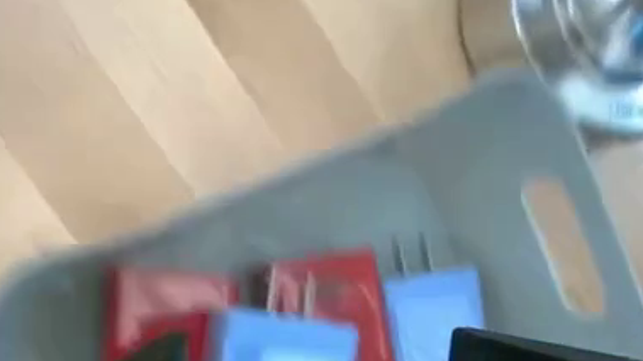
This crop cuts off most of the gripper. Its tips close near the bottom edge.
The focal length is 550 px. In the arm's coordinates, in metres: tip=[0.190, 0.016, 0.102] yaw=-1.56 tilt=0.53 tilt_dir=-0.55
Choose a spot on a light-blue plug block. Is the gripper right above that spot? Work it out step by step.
Light-blue plug block: at (282, 360)
Going straight down, the gripper lands at: (246, 337)
Error right in the image ≈ 0.012 m
Error up in the image ≈ -0.007 m
Image right, in the arm's axes = (cos(yaw), sin(yaw)) = (cos(-1.56), sin(-1.56)) = (0.011, -1.000)
Image up, in the arm's axes = (-sin(yaw), cos(yaw)) = (1.000, 0.011)
Move = error right × image right + error up × image up = 0.012 × (0.011, -1.000) + (-0.007) × (1.000, 0.011) = (-0.007, -0.012) m
Target = tip + move = (0.190, 0.016) + (-0.007, -0.012) = (0.183, 0.004) m
Length of the move = √((-0.007)² + (-0.012)²) = 0.014 m
Lined up (within 0.02 m)? 0.014 < 0.02, so yes
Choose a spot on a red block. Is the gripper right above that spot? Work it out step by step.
Red block: at (346, 299)
Going straight down, the gripper lands at: (246, 337)
Error right in the image ≈ 0.046 m
Error up in the image ≈ 0.013 m
Image right, in the arm's axes = (cos(yaw), sin(yaw)) = (cos(-1.56), sin(-1.56)) = (0.011, -1.000)
Image up, in the arm's axes = (-sin(yaw), cos(yaw)) = (1.000, 0.011)
Move = error right × image right + error up × image up = 0.046 × (0.011, -1.000) + 0.013 × (1.000, 0.011) = (0.014, -0.046) m
Target = tip + move = (0.190, 0.016) + (0.014, -0.046) = (0.204, -0.030) m
Length of the move = √(0.014² + (-0.046)²) = 0.048 m
Lined up (within 0.02 m)? 0.048 ≥ 0.02, so no
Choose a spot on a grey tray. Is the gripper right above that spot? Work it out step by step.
Grey tray: at (433, 178)
Going straight down, the gripper lands at: (246, 337)
Error right in the image ≈ 0.102 m
Error up in the image ≈ 0.069 m
Image right, in the arm's axes = (cos(yaw), sin(yaw)) = (cos(-1.56), sin(-1.56)) = (0.011, -1.000)
Image up, in the arm's axes = (-sin(yaw), cos(yaw)) = (1.000, 0.011)
Move = error right × image right + error up × image up = 0.102 × (0.011, -1.000) + 0.069 × (1.000, 0.011) = (0.070, -0.101) m
Target = tip + move = (0.190, 0.016) + (0.070, -0.101) = (0.260, -0.085) m
Length of the move = √(0.070² + (-0.101)²) = 0.123 m
Lined up (within 0.02 m)? 0.123 ≥ 0.02, so no
